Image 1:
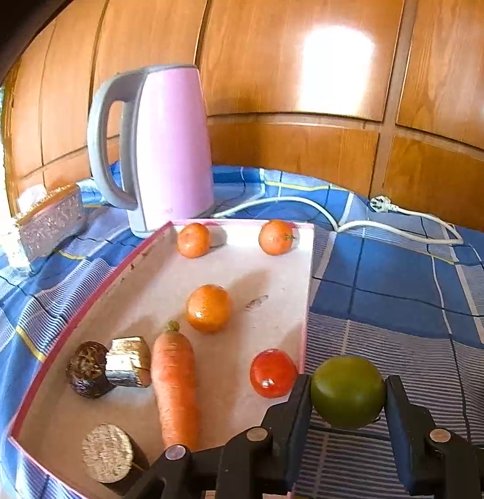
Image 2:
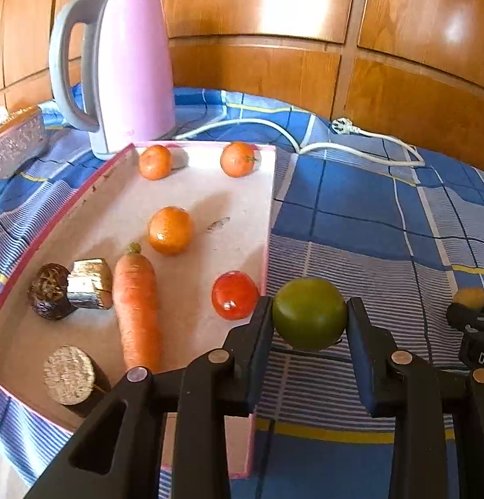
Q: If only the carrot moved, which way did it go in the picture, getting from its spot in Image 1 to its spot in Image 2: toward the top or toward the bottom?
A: Toward the top
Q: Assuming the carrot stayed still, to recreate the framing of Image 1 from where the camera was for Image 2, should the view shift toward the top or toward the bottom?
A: Toward the top
